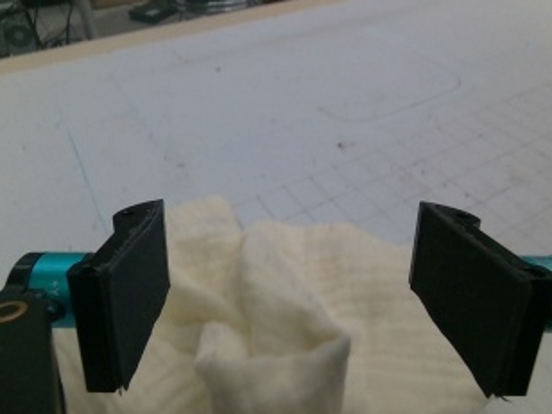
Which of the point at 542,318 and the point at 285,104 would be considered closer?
the point at 542,318

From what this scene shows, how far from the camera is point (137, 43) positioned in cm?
40.3

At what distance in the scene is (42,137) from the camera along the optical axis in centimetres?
28.3

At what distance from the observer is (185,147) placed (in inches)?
10.94

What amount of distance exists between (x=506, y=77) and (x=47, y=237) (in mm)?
398

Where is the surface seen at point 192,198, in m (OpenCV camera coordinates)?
(-0.053, -0.006, 0.241)

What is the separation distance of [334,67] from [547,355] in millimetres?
286

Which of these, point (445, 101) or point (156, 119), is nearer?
point (156, 119)

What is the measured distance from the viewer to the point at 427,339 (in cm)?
16.0

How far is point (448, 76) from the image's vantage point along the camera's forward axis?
367mm

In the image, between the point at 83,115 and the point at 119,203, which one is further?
the point at 83,115

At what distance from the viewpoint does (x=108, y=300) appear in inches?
2.67

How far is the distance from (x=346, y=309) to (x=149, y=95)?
0.826ft

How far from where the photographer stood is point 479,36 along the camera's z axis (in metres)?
0.433

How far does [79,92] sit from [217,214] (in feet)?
0.768

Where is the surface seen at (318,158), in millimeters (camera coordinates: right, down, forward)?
(29, -34, 274)

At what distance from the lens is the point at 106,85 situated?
339 mm
